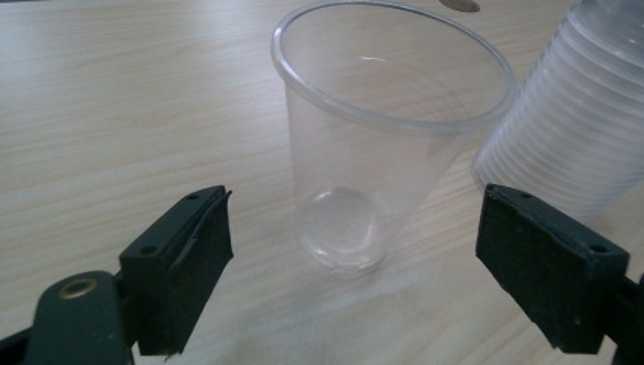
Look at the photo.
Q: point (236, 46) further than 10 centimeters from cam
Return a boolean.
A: True
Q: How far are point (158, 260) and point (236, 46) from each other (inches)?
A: 9.6 inches
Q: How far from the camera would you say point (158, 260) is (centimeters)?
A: 6.3 centimeters
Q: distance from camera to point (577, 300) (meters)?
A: 0.064 meters
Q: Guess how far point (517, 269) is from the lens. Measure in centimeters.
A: 8.2 centimeters
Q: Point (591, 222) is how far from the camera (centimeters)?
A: 18.8 centimeters
